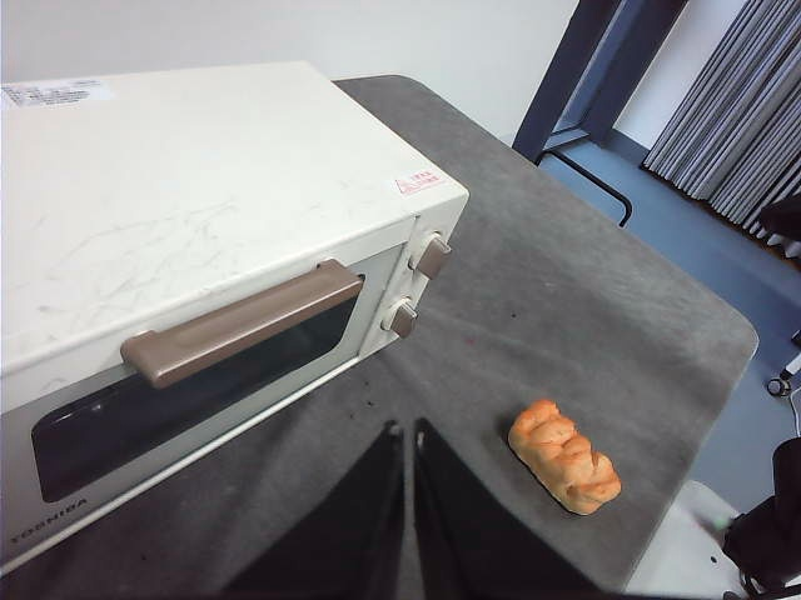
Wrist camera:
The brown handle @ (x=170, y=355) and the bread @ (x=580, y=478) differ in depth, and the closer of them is the brown handle.
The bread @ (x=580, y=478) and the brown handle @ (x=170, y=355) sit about 37 cm from each other.
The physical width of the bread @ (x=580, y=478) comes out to 6 cm.
